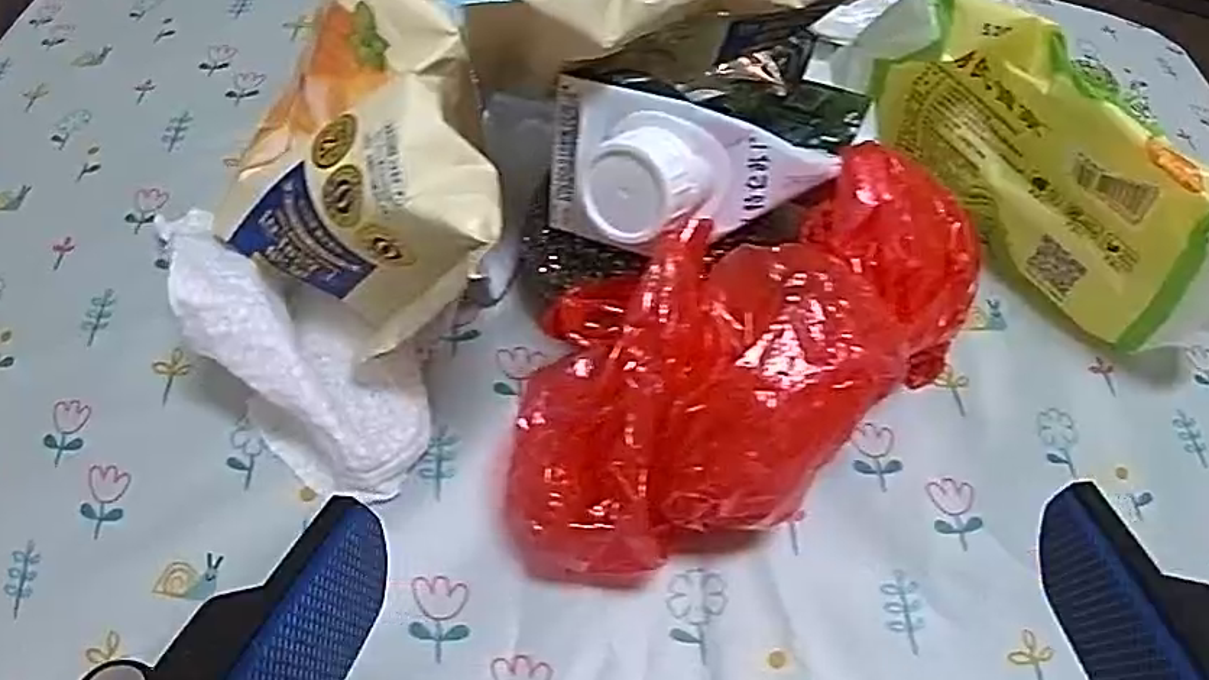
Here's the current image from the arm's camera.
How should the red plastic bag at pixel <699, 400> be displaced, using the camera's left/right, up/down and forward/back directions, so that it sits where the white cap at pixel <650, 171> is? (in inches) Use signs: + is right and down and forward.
-0.5, -2.1, +0.9
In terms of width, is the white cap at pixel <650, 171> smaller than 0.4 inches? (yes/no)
No
